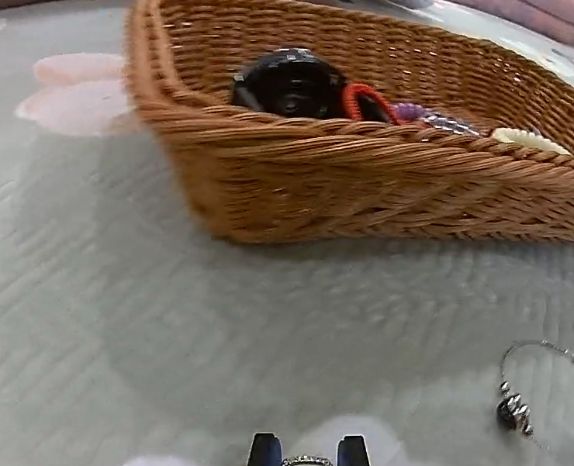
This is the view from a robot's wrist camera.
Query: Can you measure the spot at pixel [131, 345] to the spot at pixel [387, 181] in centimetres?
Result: It's about 9.9 cm.
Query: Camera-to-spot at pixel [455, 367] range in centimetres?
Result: Its depth is about 15.4 cm.
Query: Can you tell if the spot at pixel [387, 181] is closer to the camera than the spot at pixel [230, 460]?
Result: Nope
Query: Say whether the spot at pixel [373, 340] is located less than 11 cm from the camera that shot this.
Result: Nope
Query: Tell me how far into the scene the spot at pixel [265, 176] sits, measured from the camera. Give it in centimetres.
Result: The camera is 14.2 cm from the spot at pixel [265, 176].
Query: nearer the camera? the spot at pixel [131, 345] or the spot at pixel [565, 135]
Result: Should be the spot at pixel [131, 345].
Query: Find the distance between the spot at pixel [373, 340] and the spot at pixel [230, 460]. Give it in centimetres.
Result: About 6.6 cm, straight-line.
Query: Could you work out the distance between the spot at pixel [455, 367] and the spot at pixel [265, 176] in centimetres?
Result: About 9.1 cm apart.
